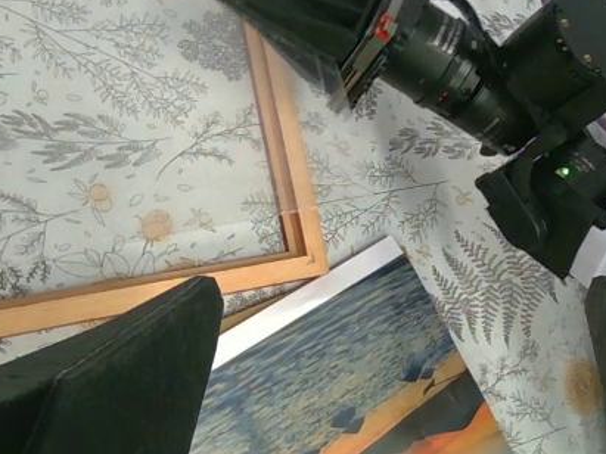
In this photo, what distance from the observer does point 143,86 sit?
1.414 ft

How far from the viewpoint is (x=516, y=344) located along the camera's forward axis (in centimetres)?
49.0

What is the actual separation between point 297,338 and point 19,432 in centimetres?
34.9

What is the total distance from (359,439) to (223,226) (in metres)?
0.166

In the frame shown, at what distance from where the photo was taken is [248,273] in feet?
1.369

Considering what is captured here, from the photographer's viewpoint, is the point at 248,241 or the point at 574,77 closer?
the point at 574,77

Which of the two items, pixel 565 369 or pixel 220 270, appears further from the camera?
pixel 565 369

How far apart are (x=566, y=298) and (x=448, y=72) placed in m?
0.257

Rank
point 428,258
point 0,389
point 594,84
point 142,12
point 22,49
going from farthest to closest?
point 428,258
point 142,12
point 22,49
point 594,84
point 0,389

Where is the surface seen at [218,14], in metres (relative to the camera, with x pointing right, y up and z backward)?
(-0.058, 0.151, -0.460)

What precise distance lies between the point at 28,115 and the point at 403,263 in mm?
256

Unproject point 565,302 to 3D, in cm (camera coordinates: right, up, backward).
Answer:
(22.3, -6.6, -51.5)

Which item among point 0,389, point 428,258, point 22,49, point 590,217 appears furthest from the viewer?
point 428,258

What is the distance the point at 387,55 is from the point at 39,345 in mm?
248

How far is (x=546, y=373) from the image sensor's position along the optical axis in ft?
1.619

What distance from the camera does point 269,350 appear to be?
416mm

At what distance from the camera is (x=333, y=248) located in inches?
17.80

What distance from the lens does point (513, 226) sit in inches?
14.90

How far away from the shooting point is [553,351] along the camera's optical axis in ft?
1.642

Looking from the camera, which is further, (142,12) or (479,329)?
(479,329)

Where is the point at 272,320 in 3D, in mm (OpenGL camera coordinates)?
(-18, -60, -420)

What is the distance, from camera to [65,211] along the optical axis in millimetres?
399

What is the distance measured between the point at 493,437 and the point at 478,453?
0.056ft
